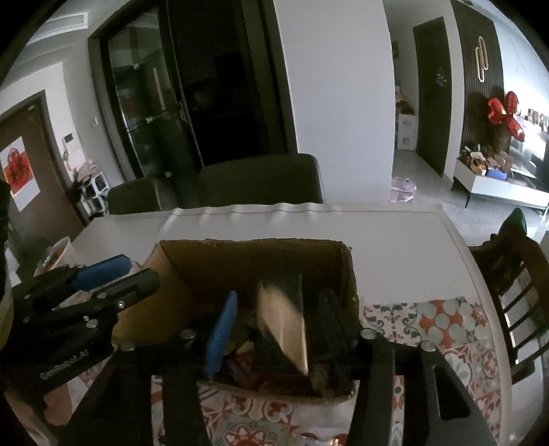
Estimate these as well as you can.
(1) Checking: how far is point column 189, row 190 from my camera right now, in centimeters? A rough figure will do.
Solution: Somewhere near 166 cm.
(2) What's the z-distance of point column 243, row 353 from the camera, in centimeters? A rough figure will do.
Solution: Roughly 25 cm.
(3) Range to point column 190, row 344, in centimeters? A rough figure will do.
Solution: That's 7 cm.
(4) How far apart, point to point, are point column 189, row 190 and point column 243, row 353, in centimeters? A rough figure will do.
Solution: Straight line: 167 cm.
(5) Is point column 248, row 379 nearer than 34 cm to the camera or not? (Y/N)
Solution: Y
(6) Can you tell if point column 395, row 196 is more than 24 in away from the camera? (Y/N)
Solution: Y
